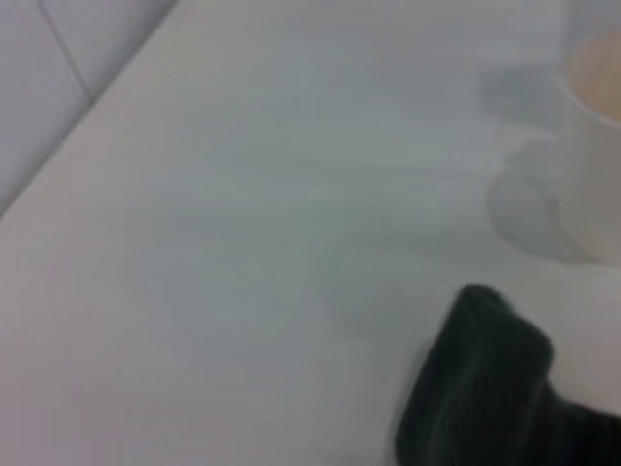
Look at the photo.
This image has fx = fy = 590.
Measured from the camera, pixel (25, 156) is 15.2 inches away.
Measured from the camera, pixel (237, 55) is 16.9 inches away.
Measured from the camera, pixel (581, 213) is 9.9 inches away.
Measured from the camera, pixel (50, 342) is 11.2 inches away.
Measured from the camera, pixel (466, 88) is 14.3 inches away.
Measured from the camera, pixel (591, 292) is 10.2 inches away.
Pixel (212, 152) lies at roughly 14.2 inches from the camera.
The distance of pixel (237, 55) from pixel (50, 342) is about 9.6 inches.
